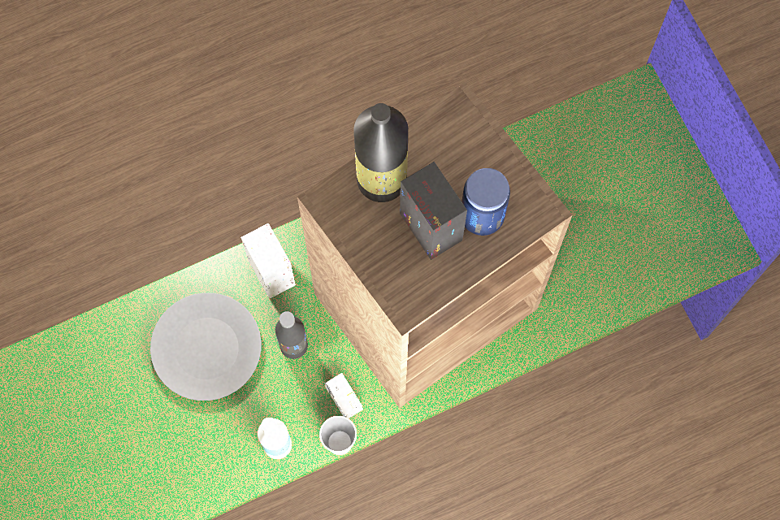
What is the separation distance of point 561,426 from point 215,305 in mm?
1089

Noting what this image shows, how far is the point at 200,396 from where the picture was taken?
3.20m

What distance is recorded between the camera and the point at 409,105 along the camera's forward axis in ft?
13.63

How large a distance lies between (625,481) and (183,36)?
169.9 cm

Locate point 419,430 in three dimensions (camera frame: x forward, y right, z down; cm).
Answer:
(390.3, 7.6, 43.7)

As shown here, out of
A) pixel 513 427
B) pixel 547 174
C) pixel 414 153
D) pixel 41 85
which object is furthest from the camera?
pixel 41 85

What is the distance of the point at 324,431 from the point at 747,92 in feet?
5.67

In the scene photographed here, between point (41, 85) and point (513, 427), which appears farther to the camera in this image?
point (41, 85)

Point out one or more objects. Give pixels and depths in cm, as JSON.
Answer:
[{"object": "bottle", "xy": [381, 152], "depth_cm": 242.5}, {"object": "box", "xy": [268, 261], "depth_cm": 312.0}]

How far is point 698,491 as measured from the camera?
385.9 cm

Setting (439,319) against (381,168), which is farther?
(439,319)

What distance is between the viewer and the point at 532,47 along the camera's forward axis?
13.792 ft

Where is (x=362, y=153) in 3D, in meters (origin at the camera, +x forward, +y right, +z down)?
(2.454, -0.044, -0.171)

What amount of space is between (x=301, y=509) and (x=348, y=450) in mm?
746

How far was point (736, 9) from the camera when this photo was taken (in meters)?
4.24

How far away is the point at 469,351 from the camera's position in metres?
3.23

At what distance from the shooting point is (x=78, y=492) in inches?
124.44

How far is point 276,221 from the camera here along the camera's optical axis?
406.1 centimetres
